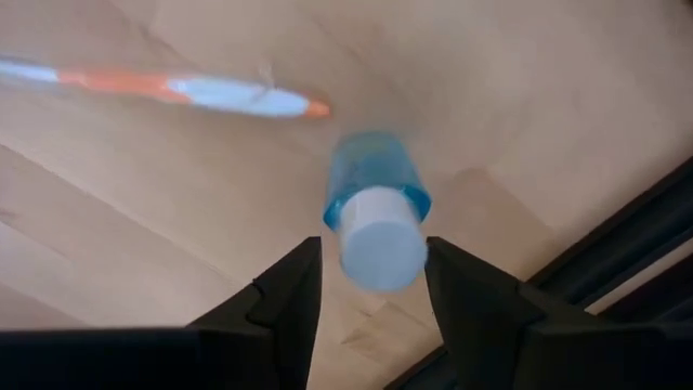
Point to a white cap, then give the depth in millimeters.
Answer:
[378,244], 93 millimeters

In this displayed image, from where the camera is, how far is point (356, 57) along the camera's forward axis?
5.98 inches

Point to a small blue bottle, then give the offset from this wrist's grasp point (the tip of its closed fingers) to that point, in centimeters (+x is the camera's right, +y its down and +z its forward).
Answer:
[373, 190], offset (-0.2, -1.9, -0.2)

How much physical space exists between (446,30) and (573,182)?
10.1cm

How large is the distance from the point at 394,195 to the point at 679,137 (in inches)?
6.24

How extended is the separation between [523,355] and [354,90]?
126 millimetres

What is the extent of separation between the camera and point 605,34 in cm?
14.6

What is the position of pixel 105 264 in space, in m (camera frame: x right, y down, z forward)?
(-0.141, 0.042, 0.205)

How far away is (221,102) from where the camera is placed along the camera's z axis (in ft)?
0.512

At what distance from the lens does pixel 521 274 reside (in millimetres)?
203

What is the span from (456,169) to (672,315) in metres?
0.147

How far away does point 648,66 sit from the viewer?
15.1 centimetres

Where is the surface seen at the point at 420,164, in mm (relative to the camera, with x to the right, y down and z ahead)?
(37, -14, 174)

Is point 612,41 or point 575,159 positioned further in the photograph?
point 575,159

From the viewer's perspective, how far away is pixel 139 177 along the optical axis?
179 mm

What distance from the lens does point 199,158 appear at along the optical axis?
0.174 m

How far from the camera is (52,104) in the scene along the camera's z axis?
0.536 feet

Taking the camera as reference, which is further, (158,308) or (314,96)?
(158,308)

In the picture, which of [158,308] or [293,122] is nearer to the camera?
[293,122]
